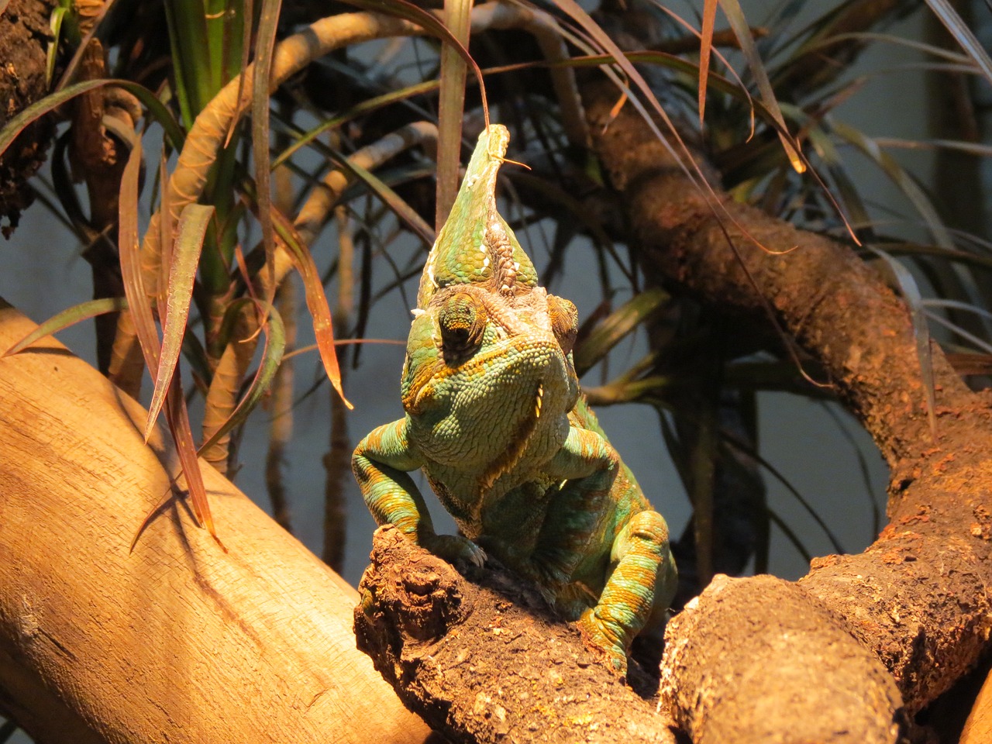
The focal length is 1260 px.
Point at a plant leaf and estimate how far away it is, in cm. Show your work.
Pixel: (179, 300)
Opposite edges: (147, 439), (198, 204)
Apparent size = sqrt((198 - 147)**2 + (439 - 204)**2) = 240 px
Actual size ~ 6.5 cm
Distance from the camera = focal length * actual size / apparent size = 1260 * 6.5 / 240 = 34.1 cm
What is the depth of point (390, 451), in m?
0.306
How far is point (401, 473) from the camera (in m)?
0.316
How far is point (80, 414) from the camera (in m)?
0.364
